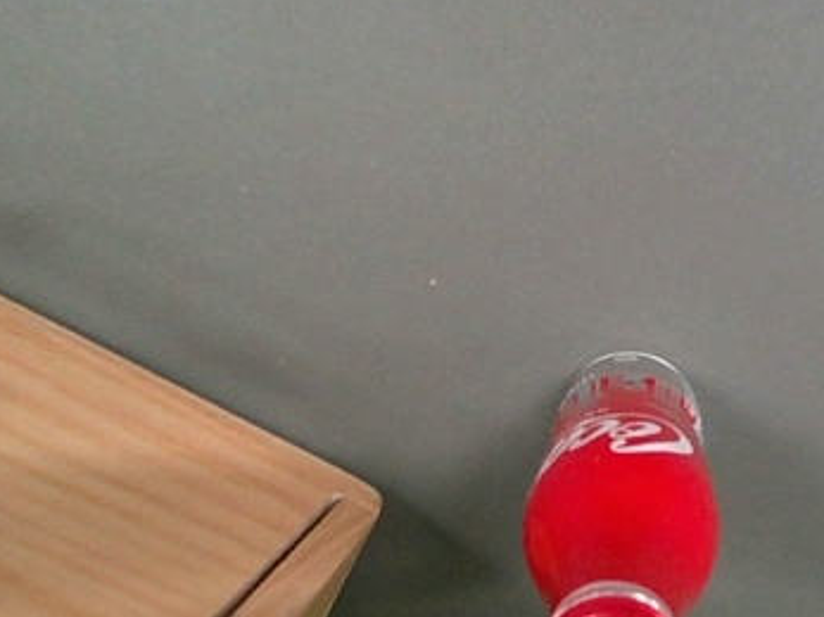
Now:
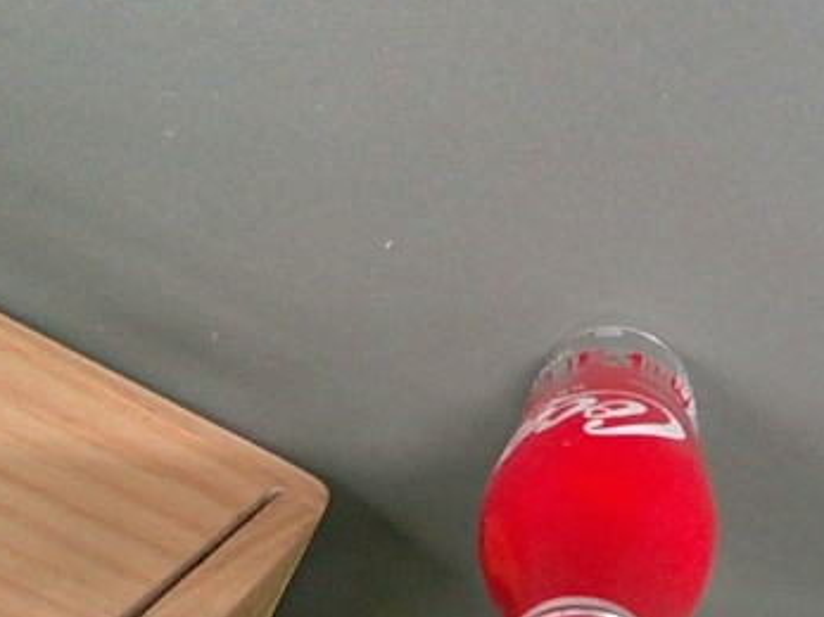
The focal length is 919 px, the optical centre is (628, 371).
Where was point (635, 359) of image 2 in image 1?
[649, 383]
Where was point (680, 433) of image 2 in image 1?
[689, 448]
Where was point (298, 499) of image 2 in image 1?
[356, 504]
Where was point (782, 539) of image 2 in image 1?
[779, 538]
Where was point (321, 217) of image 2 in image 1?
[374, 258]
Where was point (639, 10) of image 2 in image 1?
[650, 79]
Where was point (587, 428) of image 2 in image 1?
[613, 446]
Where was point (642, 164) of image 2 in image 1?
[653, 211]
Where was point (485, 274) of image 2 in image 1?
[517, 307]
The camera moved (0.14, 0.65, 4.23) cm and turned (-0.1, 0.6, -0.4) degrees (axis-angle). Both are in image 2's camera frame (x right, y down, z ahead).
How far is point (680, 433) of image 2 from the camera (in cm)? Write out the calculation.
In image 1: (689, 448)
Lens distortion: small
Corrected for the turn = (689, 448) rotated by (0.1, -0.6, 0.4) degrees = (679, 447)
Parallax in y = 447 - 433 = 14 px
Pixels from centre = 447 - 371 = 76 px
Depth = (focal length × move down - pixels from centre × move ahead) / parallax = (919 × 0.65 - 76 × 4.23) / 14 = (597.35 - 321.48) / 14 = 275.87 / 14 = 19.7 cm
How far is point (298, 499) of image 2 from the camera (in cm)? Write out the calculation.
In image 1: (356, 504)
Lens distortion: small
Corrected for the turn = (356, 504) rotated by (0.1, -0.6, 0.4) degrees = (345, 501)
Parallax in x = 345 - 298 = 47 px
Pixels from centre = 345 - 628 = -283 px
Depth = (focal length × move right - pixels from centre × move ahead) / parallax = (919 × 0.14 - (-283) × 4.23) / 47 = (128.66 - (-1197.09)) / 47 = 1325.75 / 47 = 28.2 cm
